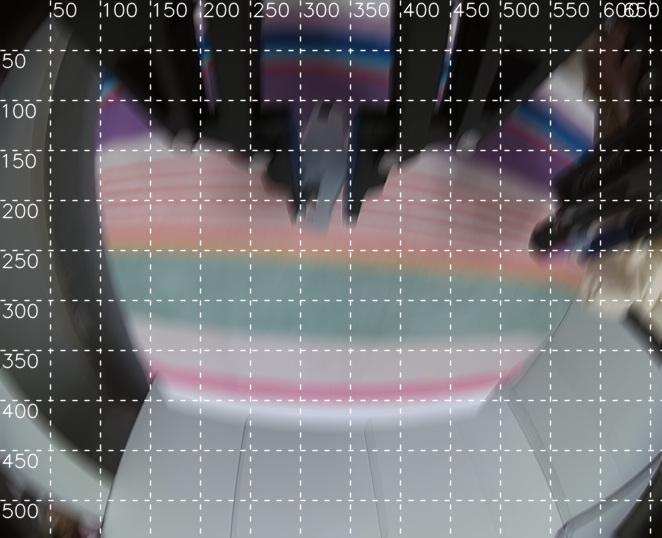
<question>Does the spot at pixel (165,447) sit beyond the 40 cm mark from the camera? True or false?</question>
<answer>true</answer>
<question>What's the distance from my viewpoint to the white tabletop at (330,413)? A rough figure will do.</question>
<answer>about 33 cm</answer>
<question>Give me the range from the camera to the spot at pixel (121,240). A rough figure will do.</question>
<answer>about 19 cm</answer>
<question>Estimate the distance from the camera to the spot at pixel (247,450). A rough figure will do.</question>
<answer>about 70 cm</answer>
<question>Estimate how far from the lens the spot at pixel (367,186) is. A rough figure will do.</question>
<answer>about 9 cm</answer>
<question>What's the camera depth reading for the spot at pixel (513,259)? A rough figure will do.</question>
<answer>about 22 cm</answer>
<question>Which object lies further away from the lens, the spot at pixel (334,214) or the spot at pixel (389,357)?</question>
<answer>the spot at pixel (389,357)</answer>
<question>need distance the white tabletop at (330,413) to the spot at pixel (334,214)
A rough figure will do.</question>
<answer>about 28 cm</answer>
